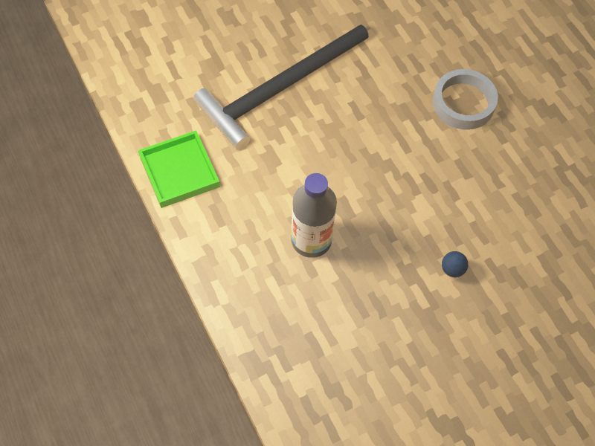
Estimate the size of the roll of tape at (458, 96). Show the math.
True size ≈ 9.4 cm
Edges: (435, 89), (494, 109)
Size in pixels = √((494 − 435)² + (109 − 89)²) = 62 px
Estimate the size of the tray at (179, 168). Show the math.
True size ≈ 9.3 cm
Edges: (149, 179), (208, 158)
Size in pixels = √((208 − 149)² + (179 − 158)²) = 63 px
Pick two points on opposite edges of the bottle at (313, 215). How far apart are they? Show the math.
True size ≈ 5.6 cm
Edges: (292, 213), (334, 217)
Size in pixels = √((334 − 292)² + (217 − 213)²) = 42 px
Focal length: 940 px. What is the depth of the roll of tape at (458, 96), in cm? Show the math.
Distance = focal length × true size / size in pixels = 940 × 9.4 / 62 = 142.5 cm
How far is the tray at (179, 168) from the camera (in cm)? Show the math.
Distance = focal length × true size / size in pixels = 940 × 9.3 / 63 = 138.8 cm
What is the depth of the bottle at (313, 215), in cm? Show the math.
Distance = focal length × true size / size in pixels = 940 × 5.6 / 42 = 125.3 cm
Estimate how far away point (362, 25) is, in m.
1.504
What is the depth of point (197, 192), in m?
1.377
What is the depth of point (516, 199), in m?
1.393
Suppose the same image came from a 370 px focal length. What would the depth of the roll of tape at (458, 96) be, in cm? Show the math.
Distance = focal length × true size / size in pixels = 370 × 9.4 / 62 = 56.1 cm
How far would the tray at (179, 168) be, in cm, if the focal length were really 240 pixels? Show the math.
Distance = focal length × true size / size in pixels = 240 × 9.3 / 63 = 35.4 cm
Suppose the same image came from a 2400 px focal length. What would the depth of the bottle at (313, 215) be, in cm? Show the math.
Distance = focal length × true size / size in pixels = 2400 × 5.6 / 42 = 320.0 cm
